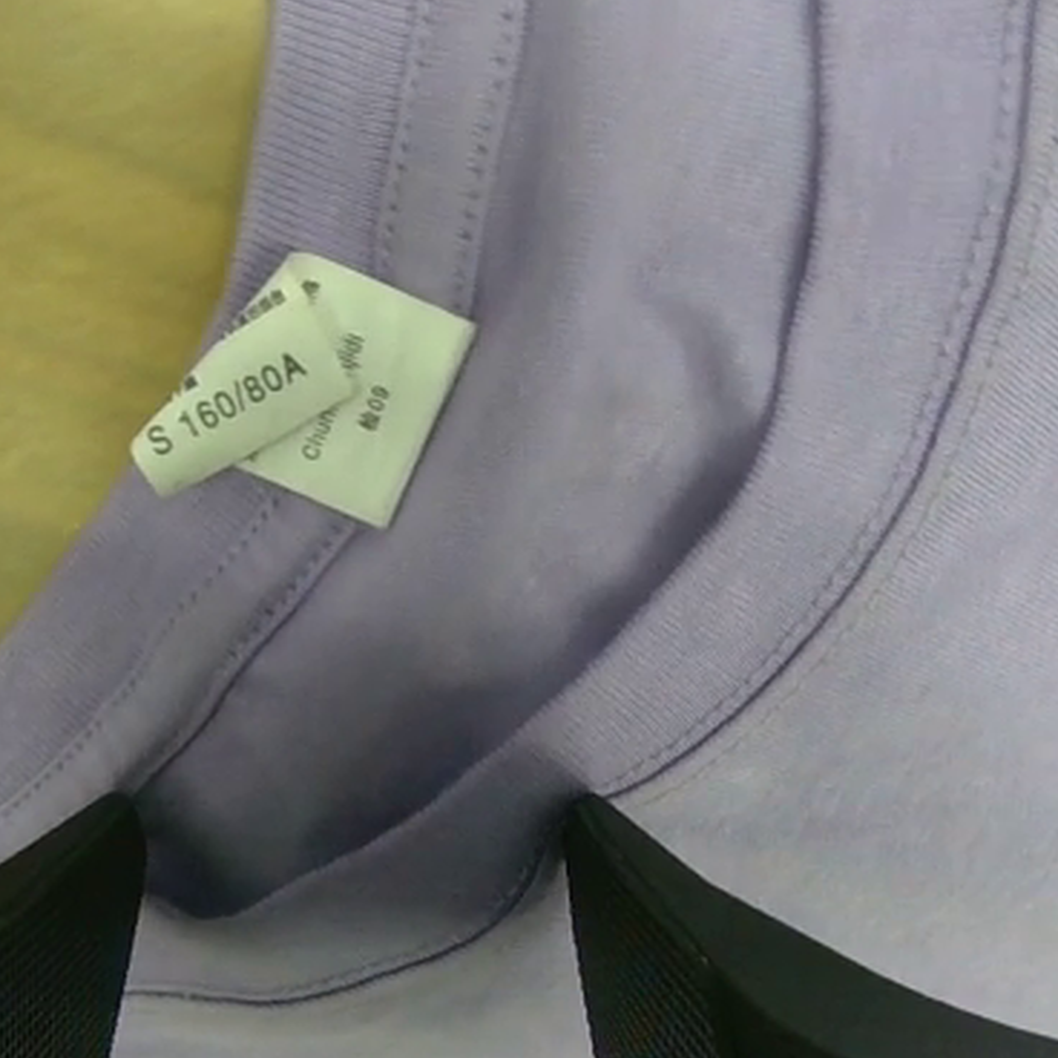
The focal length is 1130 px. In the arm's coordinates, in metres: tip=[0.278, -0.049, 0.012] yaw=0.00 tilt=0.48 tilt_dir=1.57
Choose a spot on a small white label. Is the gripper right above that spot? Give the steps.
Small white label: pixel (274, 372)
Spot straight below the gripper: (349, 803)
Offset right in the picture ≈ -0.007 m
Offset up in the picture ≈ 0.057 m
Picture right, in the arm's axes = (cos(yaw), sin(yaw)) = (cos(0.00), sin(0.00)) = (1.000, 0.000)
Picture up, in the arm's axes = (-sin(yaw), cos(yaw)) = (0.000, 1.000)
Move = offset right × picture right + offset up × picture up = -0.007 × (1.000, 0.000) + 0.057 × (0.000, 1.000) = (-0.007, 0.057) m
New position = tip + move = (0.278, -0.049) + (-0.007, 0.057) = (0.271, 0.008) m
Length of the move = √((-0.007)² + 0.057²) = 0.057 m
Lined up (within 0.02 m)? 0.057 ≥ 0.02, so no
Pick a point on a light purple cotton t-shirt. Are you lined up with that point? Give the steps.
Light purple cotton t-shirt: pixel (849, 530)
Spot straight below the gripper: (349, 803)
Offset right in the picture ≈ 0.060 m
Offset up in the picture ≈ 0.037 m
Picture right, in the arm's axes = (cos(yaw), sin(yaw)) = (cos(0.00), sin(0.00)) = (1.000, 0.000)
Picture up, in the arm's axes = (-sin(yaw), cos(yaw)) = (0.000, 1.000)
Move = offset right × picture right + offset up × picture up = 0.060 × (1.000, 0.000) + 0.037 × (0.000, 1.000) = (0.060, 0.037) m
New position = tip + move = (0.278, -0.049) + (0.060, 0.037) = (0.338, -0.012) m
Length of the move = √(0.060² + 0.037²) = 0.070 m
Lined up (within 0.02 m)? 0.070 ≥ 0.02, so no
